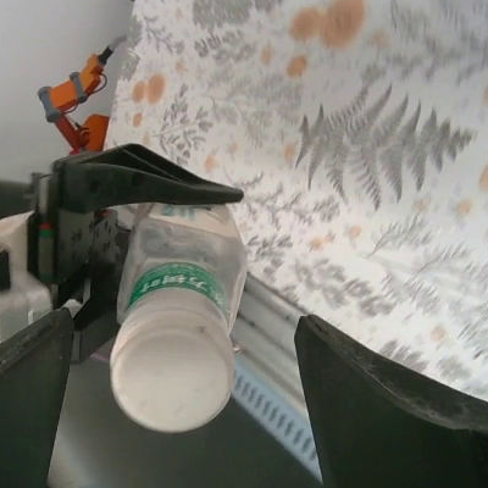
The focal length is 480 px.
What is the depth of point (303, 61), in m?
0.458
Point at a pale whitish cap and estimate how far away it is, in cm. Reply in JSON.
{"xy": [171, 372], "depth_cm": 15.1}
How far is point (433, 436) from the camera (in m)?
0.066
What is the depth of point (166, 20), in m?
0.621
